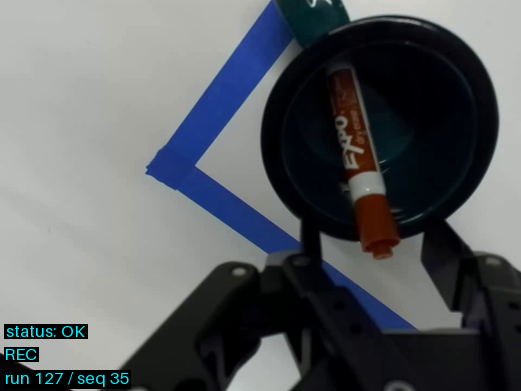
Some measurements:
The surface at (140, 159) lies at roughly 28.7 centimetres from the camera.
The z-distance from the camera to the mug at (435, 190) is 19.0 centimetres.
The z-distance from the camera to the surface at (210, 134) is 27.3 centimetres.
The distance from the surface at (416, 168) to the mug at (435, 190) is 3.1 centimetres.
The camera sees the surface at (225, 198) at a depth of 29.0 centimetres.
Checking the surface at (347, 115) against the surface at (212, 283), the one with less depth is the surface at (212, 283).
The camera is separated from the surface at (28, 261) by 33.2 centimetres.
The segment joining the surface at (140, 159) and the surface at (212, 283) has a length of 19.3 centimetres.
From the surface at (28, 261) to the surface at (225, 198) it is 17.0 centimetres.
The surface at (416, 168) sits 21.8 centimetres from the camera.
